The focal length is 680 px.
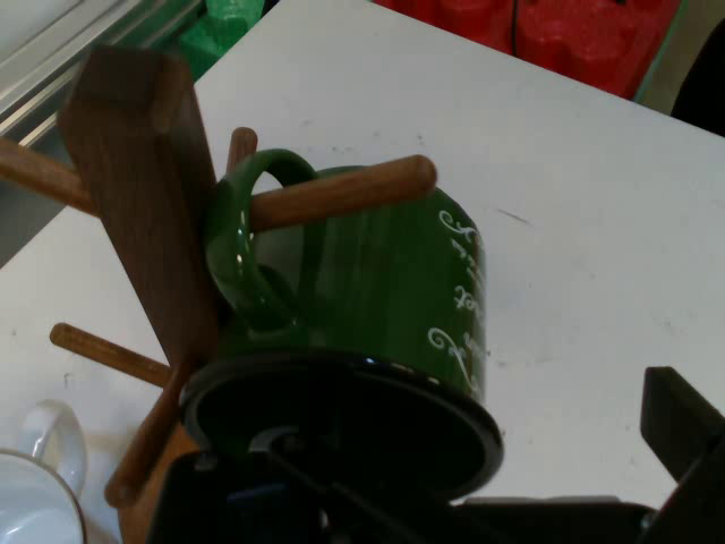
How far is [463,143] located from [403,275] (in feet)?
1.312

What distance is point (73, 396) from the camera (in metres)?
0.432

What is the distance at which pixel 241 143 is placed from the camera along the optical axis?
9.22 inches

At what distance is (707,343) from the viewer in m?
0.464

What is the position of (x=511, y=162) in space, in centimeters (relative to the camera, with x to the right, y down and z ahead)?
(11.9, -8.7, 55.1)

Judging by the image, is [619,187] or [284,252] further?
[619,187]

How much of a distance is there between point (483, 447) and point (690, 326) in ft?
1.134

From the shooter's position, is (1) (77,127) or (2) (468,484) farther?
(2) (468,484)

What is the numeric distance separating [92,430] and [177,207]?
30.6 cm

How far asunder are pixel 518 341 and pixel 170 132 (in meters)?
0.357

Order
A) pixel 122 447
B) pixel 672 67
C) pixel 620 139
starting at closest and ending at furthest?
pixel 122 447 → pixel 620 139 → pixel 672 67

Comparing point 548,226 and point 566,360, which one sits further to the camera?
point 548,226

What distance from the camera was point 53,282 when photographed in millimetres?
478

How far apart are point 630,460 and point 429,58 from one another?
37.9 cm

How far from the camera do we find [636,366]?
45.4cm

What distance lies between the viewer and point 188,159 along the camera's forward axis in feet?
0.517

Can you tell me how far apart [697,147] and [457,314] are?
0.465 m

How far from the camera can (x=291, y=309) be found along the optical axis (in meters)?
0.172

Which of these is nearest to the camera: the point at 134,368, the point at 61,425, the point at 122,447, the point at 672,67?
the point at 134,368

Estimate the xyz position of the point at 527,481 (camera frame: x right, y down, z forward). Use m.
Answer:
(0.097, 0.124, 0.409)

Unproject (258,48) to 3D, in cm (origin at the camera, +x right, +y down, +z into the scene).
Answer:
(-9.4, -20.1, 62.1)

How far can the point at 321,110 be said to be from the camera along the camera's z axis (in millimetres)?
579

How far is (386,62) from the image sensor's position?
0.614 m
